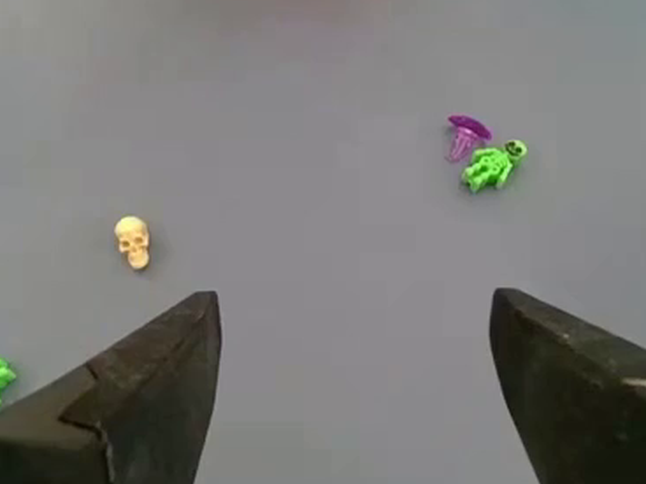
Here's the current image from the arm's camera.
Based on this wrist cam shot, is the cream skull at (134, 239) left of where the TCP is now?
Yes.
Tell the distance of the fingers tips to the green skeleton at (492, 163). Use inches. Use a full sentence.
The distance from the fingertips to the green skeleton at (492, 163) is 7.5 in.
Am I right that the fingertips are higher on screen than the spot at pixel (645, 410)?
Yes.
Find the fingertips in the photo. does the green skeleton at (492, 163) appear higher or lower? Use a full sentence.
In the photo, the green skeleton at (492, 163) appears higher than the fingertips.
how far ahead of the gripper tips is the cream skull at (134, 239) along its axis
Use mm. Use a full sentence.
The forward offset of the cream skull at (134, 239) from the gripper's fingertips along the gripper's axis is 144 mm.
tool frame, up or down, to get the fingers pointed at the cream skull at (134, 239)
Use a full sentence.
In the tool frame, pointing straight at the cream skull at (134, 239) requires the gripper to move down.
